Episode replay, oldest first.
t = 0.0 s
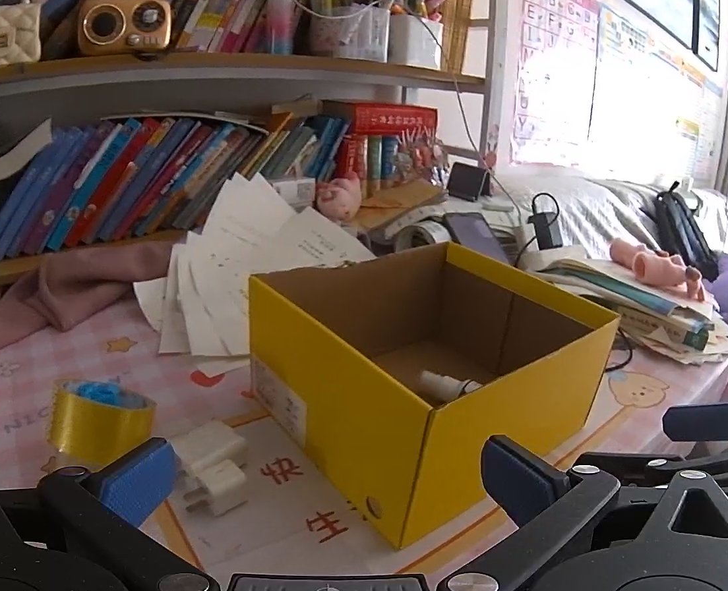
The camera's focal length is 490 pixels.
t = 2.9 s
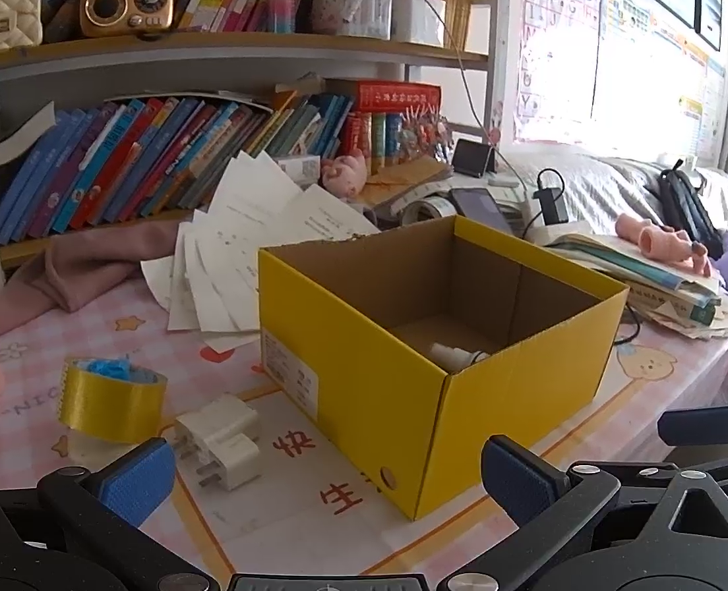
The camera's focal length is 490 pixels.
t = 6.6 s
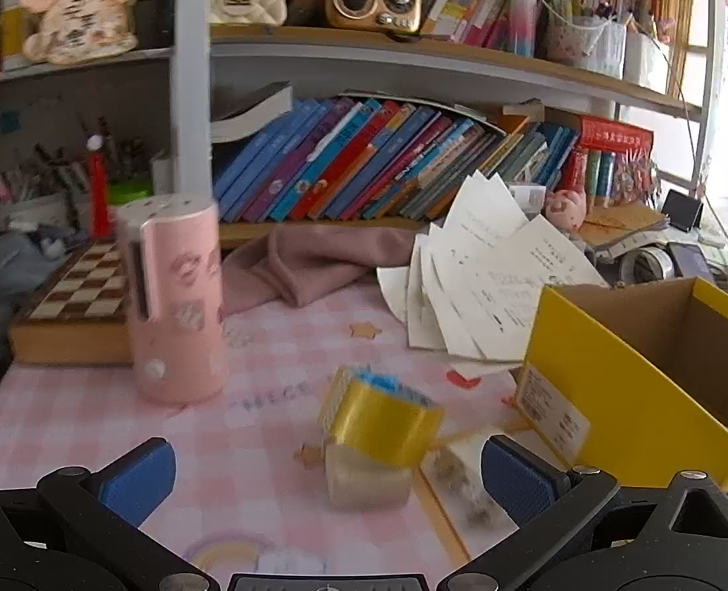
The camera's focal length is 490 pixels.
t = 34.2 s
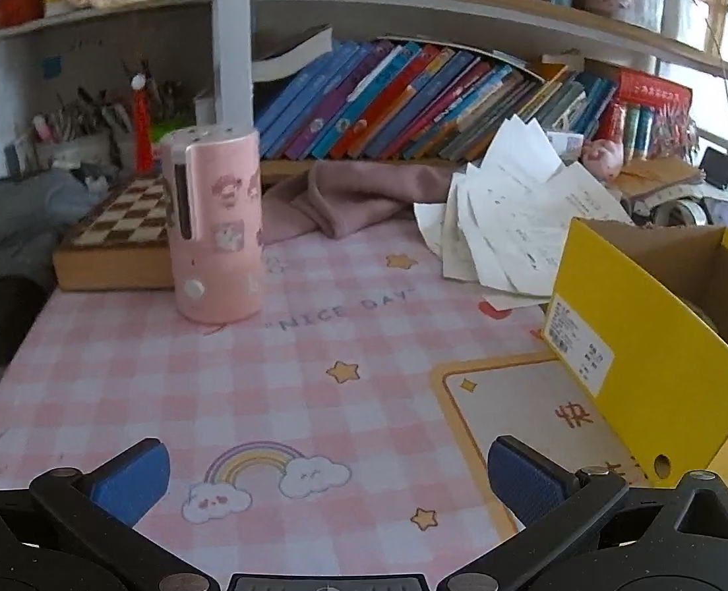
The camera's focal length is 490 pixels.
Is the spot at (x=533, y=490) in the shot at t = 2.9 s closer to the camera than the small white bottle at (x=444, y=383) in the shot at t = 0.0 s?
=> yep
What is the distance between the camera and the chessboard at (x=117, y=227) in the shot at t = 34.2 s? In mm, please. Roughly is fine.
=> 488
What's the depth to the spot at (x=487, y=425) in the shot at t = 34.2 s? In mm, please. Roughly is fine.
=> 339
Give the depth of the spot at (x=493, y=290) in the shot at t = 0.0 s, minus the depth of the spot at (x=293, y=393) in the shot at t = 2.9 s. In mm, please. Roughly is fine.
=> 90
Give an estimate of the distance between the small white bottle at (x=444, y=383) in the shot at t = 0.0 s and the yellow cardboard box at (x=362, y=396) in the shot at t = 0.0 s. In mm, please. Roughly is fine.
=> 168
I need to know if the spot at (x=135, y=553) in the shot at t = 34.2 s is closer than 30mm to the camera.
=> nope
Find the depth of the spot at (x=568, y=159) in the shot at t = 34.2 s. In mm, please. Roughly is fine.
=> 758
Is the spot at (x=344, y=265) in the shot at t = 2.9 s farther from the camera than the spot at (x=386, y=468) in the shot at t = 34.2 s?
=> yep
